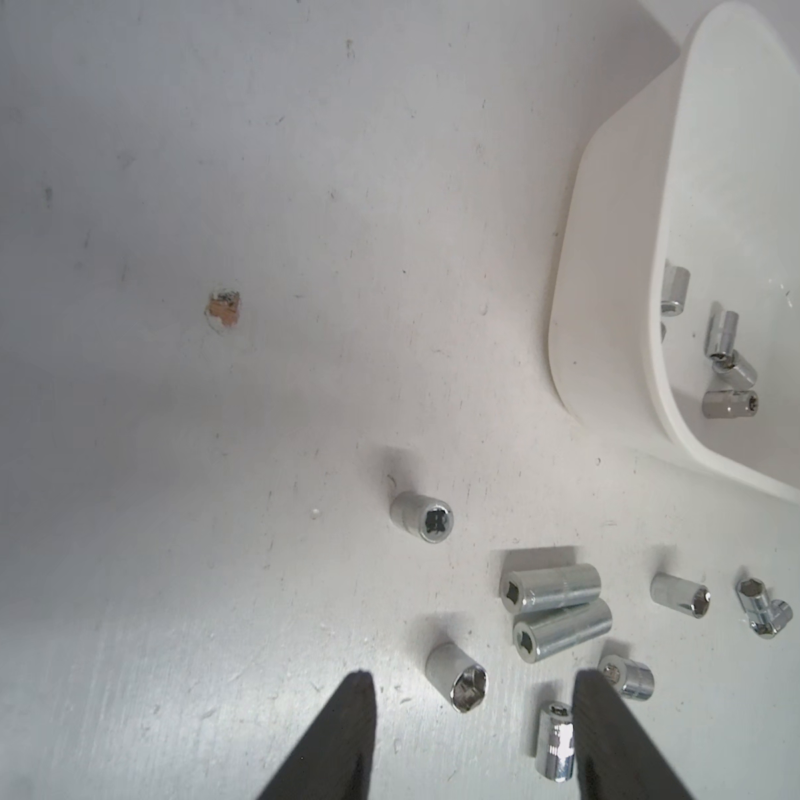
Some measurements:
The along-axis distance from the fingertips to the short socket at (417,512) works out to 6.4 cm.
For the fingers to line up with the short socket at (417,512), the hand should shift 0.8 cm to the left.
